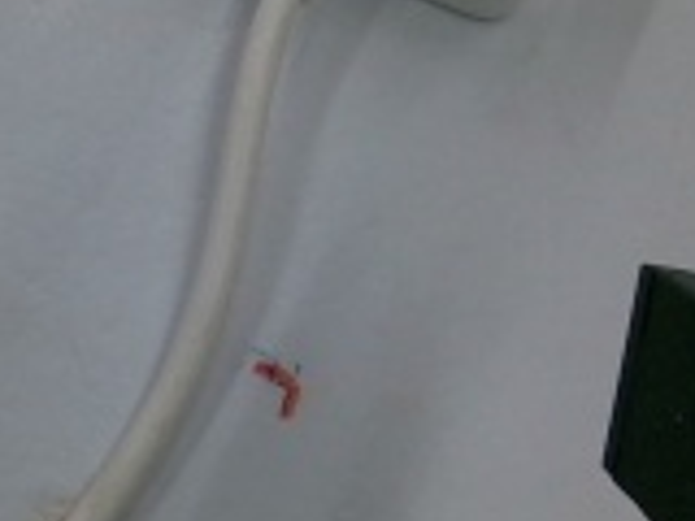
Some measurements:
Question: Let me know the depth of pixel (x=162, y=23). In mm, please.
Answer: Maybe 183 mm.

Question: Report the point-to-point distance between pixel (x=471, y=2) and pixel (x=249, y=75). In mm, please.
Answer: approx 47 mm

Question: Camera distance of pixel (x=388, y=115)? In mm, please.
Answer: It's 188 mm away.

